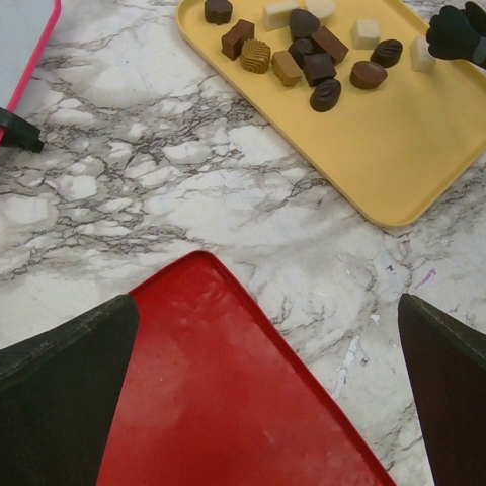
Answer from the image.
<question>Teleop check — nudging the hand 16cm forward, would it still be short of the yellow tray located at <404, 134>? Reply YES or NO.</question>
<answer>YES</answer>
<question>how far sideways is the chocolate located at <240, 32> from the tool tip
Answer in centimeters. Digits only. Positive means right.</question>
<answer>-3.4</answer>
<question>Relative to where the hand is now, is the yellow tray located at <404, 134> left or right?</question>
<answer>right</answer>
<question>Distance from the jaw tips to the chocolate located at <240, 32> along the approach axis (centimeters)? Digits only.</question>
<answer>33.7</answer>
